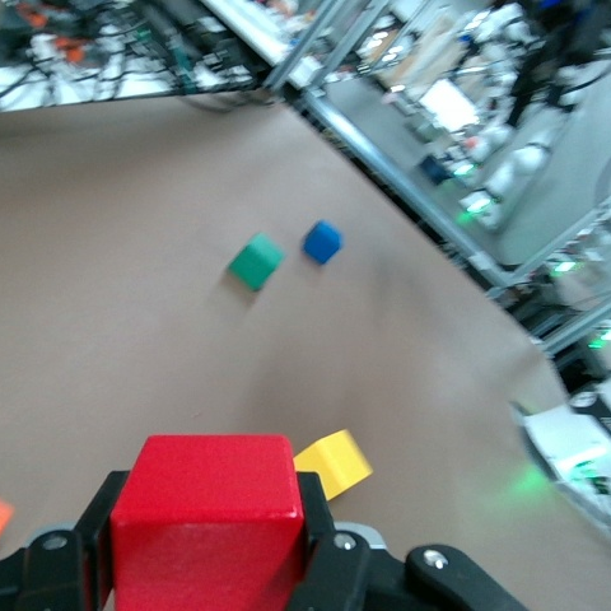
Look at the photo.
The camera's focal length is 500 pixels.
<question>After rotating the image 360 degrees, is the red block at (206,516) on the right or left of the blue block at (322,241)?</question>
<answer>left</answer>
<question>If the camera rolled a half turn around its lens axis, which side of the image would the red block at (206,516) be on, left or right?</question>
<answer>right</answer>
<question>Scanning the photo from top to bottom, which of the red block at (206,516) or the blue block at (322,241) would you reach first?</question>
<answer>the blue block</answer>
